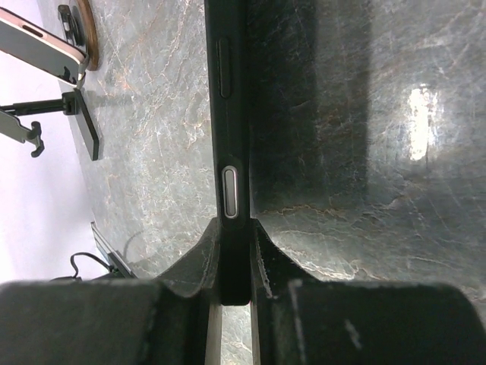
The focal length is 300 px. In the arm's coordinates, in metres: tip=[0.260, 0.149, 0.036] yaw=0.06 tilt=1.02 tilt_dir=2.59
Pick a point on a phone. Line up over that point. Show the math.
Phone: at (24, 41)
Spot straight below the gripper: (275, 210)
Error right in the picture ≈ -0.330 m
Error up in the picture ≈ 0.108 m
Picture right, in the arm's axes = (cos(yaw), sin(yaw)) = (cos(0.06), sin(0.06)) = (0.998, 0.060)
Picture up, in the arm's axes = (-sin(yaw), cos(yaw)) = (-0.060, 0.998)
Move = error right × picture right + error up × picture up = -0.330 × (0.998, 0.060) + 0.108 × (-0.060, 0.998) = (-0.336, 0.088) m
Goal = tip + move = (0.260, 0.149) + (-0.336, 0.088) = (-0.076, 0.237) m
Distance to move = √((-0.336)² + 0.088²) = 0.347 m
Lined up to begin with (within 0.02 m)? 0.347 ≥ 0.02, so no
